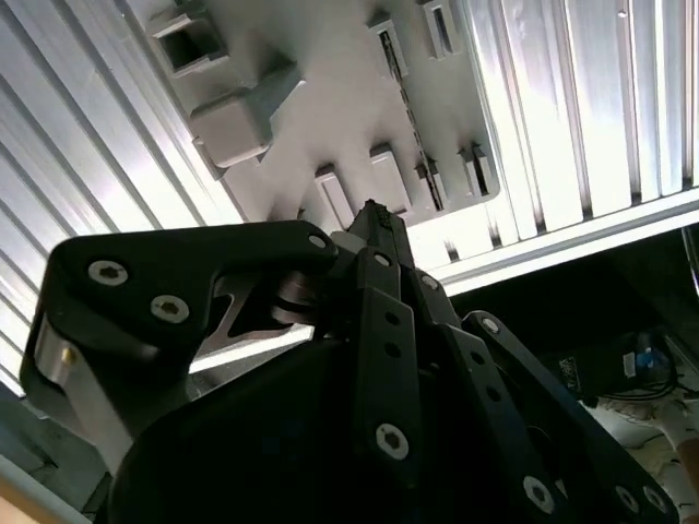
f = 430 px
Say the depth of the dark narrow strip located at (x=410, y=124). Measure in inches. Maybe 12.9 in.
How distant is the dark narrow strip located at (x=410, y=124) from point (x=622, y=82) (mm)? About 157 mm.
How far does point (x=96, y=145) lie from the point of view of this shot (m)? It's about 0.351 m away.
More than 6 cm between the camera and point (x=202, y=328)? yes
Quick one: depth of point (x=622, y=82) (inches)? I'd say 12.4 in.
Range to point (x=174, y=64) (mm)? 277 mm or so.
